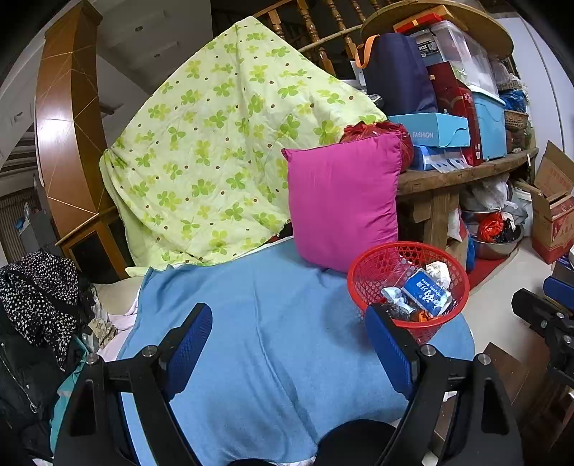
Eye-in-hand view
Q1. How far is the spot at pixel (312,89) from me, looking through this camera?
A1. The depth is 703 mm.

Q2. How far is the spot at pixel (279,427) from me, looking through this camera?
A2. The depth is 285 mm.

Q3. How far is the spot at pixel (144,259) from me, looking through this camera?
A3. The depth is 1100 mm.

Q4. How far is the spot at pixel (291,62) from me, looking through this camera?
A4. The depth is 795 mm.

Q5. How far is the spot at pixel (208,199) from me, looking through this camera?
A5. The depth is 1108 mm.

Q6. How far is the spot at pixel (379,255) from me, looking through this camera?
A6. The depth is 466 mm.

